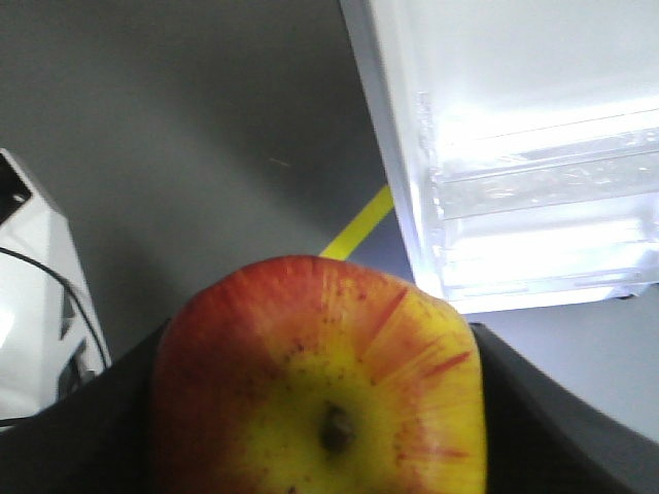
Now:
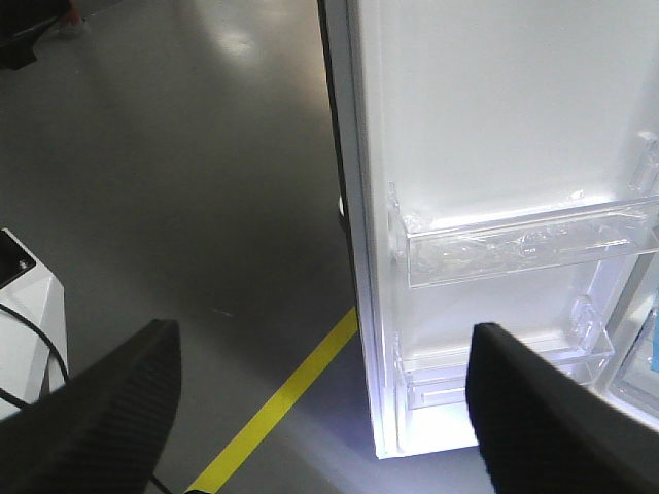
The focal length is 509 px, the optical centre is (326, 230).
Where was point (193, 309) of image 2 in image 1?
[248, 157]
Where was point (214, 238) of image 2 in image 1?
[265, 76]
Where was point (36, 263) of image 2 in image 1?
[32, 195]
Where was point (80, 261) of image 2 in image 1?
[136, 105]
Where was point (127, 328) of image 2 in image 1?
[188, 177]
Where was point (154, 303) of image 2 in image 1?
[211, 150]
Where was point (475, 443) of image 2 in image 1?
[529, 307]
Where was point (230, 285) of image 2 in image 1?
[283, 131]
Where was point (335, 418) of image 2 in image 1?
[389, 271]
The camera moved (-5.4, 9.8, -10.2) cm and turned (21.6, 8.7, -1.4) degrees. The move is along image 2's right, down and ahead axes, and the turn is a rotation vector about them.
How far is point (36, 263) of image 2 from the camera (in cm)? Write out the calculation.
Match in image 1: (32, 195)
Lens distortion: small
Corrected for the turn = (32, 195) rotated by (-21.6, -8.7, 1.4) degrees = (-102, 390)
Parallax in x = -102 - 36 = -138 px
Pixels from centre = -102 - 326 = -428 px
Depth = (focal length * move right - pixels from centre * move ahead) / parallax = (509 * (-5.4) - (-428) * (-10.2)) / (-138) = (-2748.6 - 4365.6) / (-138) = -7114.2 / (-138) = 51.6 cm
